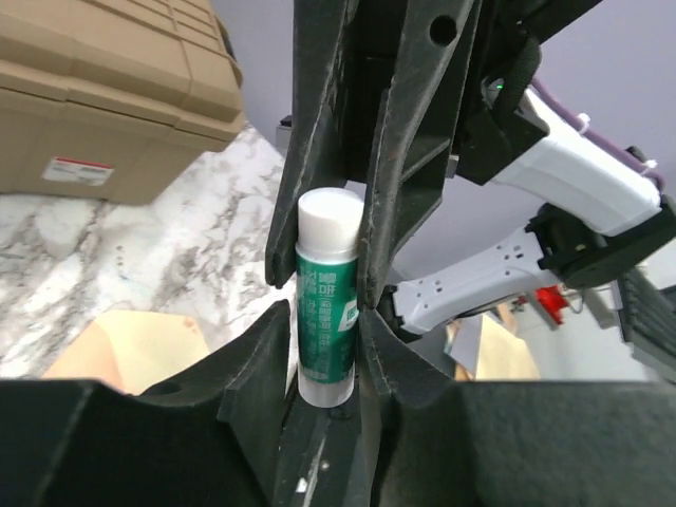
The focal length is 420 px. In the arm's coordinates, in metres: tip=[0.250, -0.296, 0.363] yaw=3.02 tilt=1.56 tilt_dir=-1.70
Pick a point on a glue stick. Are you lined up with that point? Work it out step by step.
Glue stick: at (325, 317)
Where the gripper would land, going straight down: (53, 471)
Gap right in the picture ≈ -0.016 m (as if seen from straight overhead; perspective puts the point's pixel right of the landing spot)
Gap up in the picture ≈ -0.018 m (as if seen from straight overhead; perspective puts the point's pixel above the landing spot)
Picture right, in the arm's axes = (cos(yaw), sin(yaw)) = (cos(3.02), sin(3.02)) = (-0.993, 0.121)
Picture up, in the arm's axes = (-sin(yaw), cos(yaw)) = (-0.121, -0.993)
Move = gap right * picture right + gap up * picture up = -0.016 * (-0.993, 0.121) + (-0.018) * (-0.121, -0.993) = (0.018, 0.016) m
New position = tip + move = (0.250, -0.296) + (0.018, 0.016) = (0.268, -0.280) m
Length of the move = sqrt(0.018^2 + 0.016^2) = 0.024 m
Lined up (within 0.02 m)? 0.024 >= 0.02, so no
